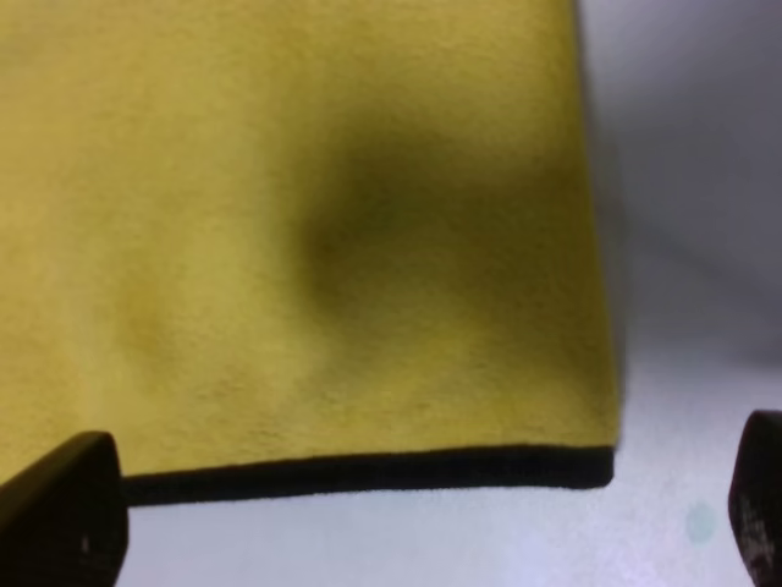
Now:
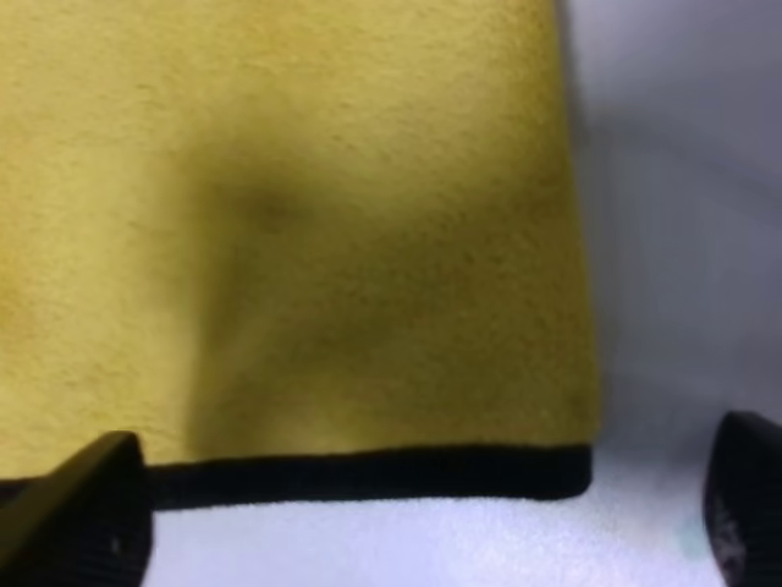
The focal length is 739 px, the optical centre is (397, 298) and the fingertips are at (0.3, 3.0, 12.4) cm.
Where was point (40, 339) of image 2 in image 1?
[178, 361]
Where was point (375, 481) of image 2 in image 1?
[444, 474]
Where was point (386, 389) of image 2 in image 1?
[445, 393]
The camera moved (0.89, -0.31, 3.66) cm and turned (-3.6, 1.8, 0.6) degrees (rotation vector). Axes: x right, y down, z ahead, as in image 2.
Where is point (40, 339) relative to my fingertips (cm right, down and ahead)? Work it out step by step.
In image 1: (178, 361)
Lens distortion: small
With the camera's turn undone = (178, 361) rotated by (3.6, -1.8, -0.6) degrees = (154, 317)
Disparity in x = 154 - 40 = 114 px
Pixels from centre = 154 - 397 = -243 px
Depth = (focal length * move right - pixels from centre * move ahead) / disparity = (739 * 0.89 - (-243) * 3.66) / 114 = (657.71 - (-889.38)) / 114 = 1547.09 / 114 = 13.6 cm
Right of the camera = (x - centre x) * depth / focal length = (40 - 397) * 13.6 / 739 = -6.6 cm
Down from the camera = (y - centre y) * depth / focal length = (339 - 298) * 13.6 / 739 = 0.8 cm
Offset = (right, down, depth) - fingertips = (-6.6, 0.8, 13.6) - (0.3, 3.0, 12.4) = (-6.9, -2.2, 1.2) cm
Is that point where the fingertips would close? no
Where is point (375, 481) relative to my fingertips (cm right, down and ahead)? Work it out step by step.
In image 1: (444, 474)
Lens distortion: small
With the camera's turn undone = (444, 474) rotated by (3.6, -1.8, -0.6) degrees = (422, 425)
Disparity in y = 425 - 481 = -56 px
Pixels from centre = 425 - 298 = 127 px
Depth = (focal length * move down - pixels from centre * move ahead) / disparity = (739 * (-0.31) - 127 * 3.66) / (-56) = (-229.09 - 464.82) / (-56) = -693.91 / (-56) = 12.4 cm
Right of the camera = (x - centre x) * depth / focal length = (375 - 397) * 12.4 / 739 = -0.4 cm
Down from the camera = (y - centre y) * depth / focal length = (481 - 298) * 12.4 / 739 = 3.1 cm
Offset = (right, down, depth) - fingertips = (-0.4, 3.1, 12.4) - (0.3, 3.0, 12.4) = (-0.7, 0.1, 0.0) cm
Is that point where the fingertips would close? yes
